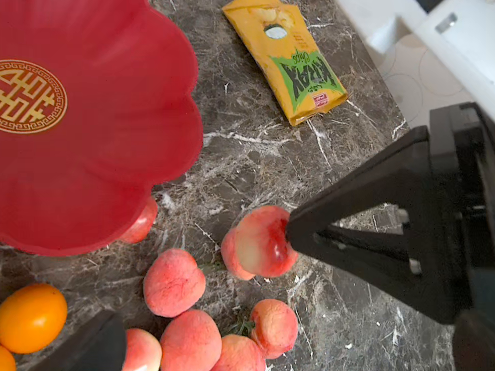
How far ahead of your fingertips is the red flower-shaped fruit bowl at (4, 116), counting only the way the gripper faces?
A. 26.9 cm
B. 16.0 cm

B. 16.0 cm

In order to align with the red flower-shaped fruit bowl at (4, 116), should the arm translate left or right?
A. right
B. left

B. left

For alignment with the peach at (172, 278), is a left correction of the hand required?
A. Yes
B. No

A. Yes

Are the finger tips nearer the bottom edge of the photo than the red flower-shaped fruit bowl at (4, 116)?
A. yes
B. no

A. yes

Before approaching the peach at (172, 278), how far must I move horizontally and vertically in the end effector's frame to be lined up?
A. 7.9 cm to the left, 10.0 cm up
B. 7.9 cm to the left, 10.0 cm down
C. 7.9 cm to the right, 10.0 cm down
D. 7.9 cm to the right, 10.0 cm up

B. 7.9 cm to the left, 10.0 cm down

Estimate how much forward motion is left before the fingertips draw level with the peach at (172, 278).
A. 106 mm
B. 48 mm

A. 106 mm

